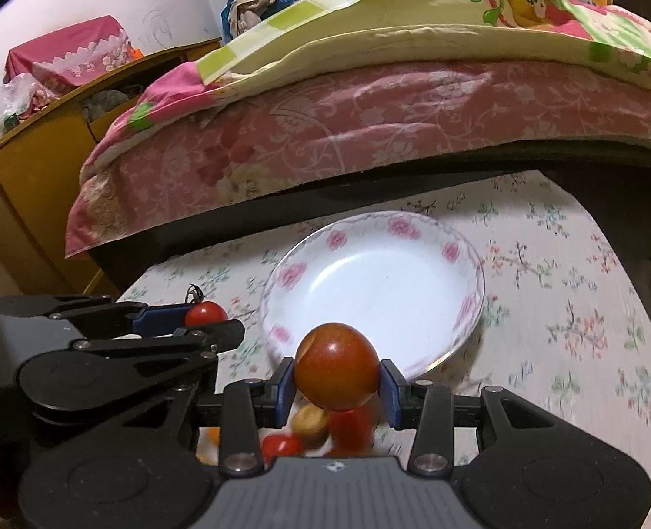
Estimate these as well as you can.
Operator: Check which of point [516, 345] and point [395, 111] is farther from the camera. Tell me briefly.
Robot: That's point [395, 111].
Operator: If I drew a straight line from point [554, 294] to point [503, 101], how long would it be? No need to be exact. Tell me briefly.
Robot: About 190 millimeters.
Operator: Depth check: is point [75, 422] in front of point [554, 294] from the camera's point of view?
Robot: yes
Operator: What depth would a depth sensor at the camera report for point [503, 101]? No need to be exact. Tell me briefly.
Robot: It's about 256 millimeters away.
